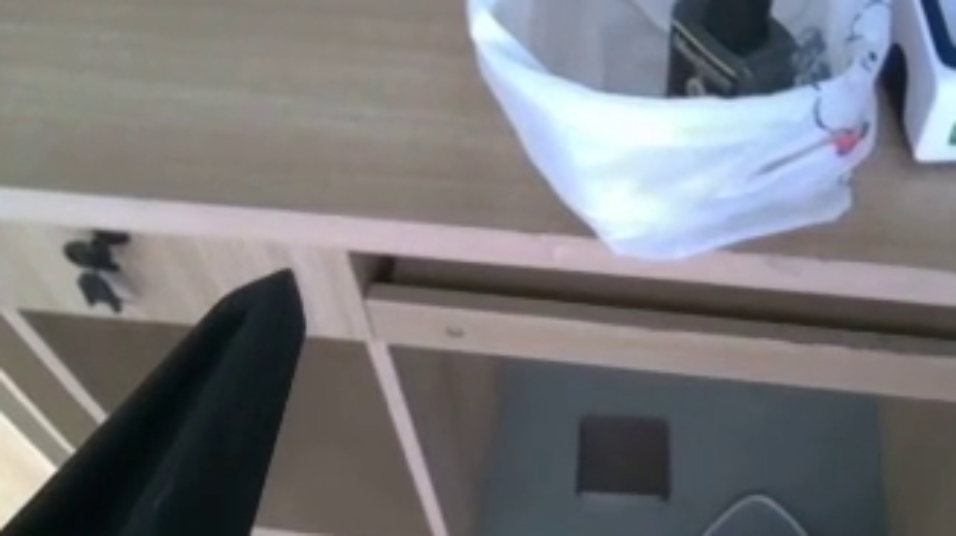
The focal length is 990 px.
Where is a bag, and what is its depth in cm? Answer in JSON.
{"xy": [686, 176], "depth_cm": 44.3}
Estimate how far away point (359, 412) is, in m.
1.106
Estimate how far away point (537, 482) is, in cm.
119.8
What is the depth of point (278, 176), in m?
0.534
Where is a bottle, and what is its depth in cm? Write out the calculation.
Position in the image: (733, 45)
Opposite edges: (673, 15), (775, 20)
Size in the image = √((775 - 673)² + (20 - 15)²) = 102 px
Real size ≈ 4.9 cm
Distance = focal length · real size / size in the image = 990 · 4.9 / 102 = 47.6 cm
